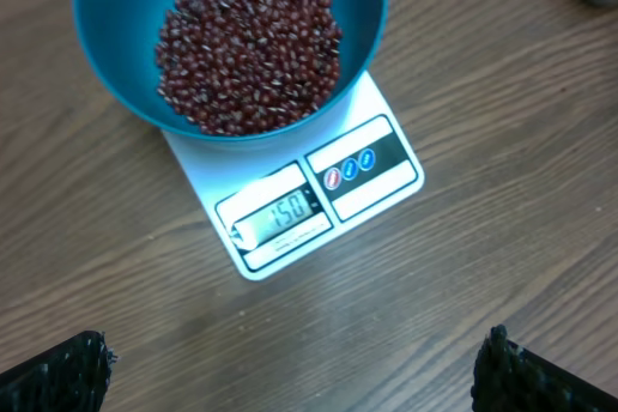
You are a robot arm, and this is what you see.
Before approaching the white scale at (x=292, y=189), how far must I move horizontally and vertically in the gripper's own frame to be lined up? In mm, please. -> left by 4 millimeters; down by 33 millimeters
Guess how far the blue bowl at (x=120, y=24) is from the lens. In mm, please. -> 233 millimeters
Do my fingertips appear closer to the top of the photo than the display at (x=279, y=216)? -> no
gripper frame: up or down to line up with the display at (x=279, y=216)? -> down
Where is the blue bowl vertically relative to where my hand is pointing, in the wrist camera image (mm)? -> up by 74 millimeters
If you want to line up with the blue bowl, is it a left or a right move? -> left
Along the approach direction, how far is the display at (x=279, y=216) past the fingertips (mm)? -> 178 millimeters
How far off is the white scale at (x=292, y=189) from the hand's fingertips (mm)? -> 190 millimeters
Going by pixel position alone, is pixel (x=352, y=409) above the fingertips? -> no
